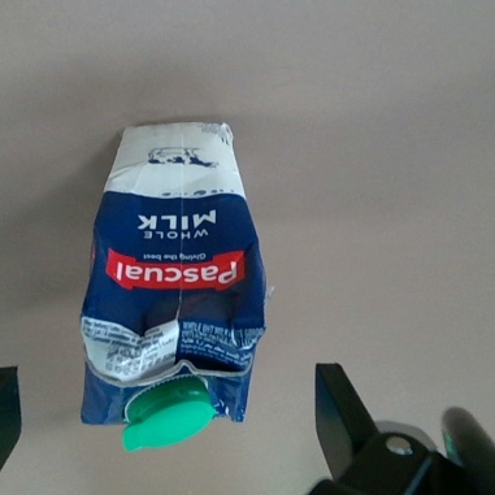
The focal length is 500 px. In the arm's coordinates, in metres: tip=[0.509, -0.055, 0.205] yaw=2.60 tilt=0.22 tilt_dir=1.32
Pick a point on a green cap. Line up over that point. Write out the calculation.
Green cap: pixel (168, 415)
Spot straight below the gripper: (167, 358)
Offset right in the image ≈ 0.000 m
Offset up in the image ≈ -0.023 m
Image right, in the arm's axes = (cos(yaw), sin(yaw)) = (cos(2.60), sin(2.60)) = (-0.857, 0.516)
Image up, in the arm's axes = (-sin(yaw), cos(yaw)) = (-0.516, -0.857)
Move = offset right * image right + offset up * image up = 0.000 * (-0.857, 0.516) + (-0.023) * (-0.516, -0.857) = (0.012, 0.020) m
New position = tip + move = (0.509, -0.055) + (0.012, 0.020) = (0.521, -0.035) m
Length of the move = sqrt(0.012^2 + 0.020^2) = 0.023 m
Lined up to begin with (within 0.02 m)? 0.023 >= 0.02, so no
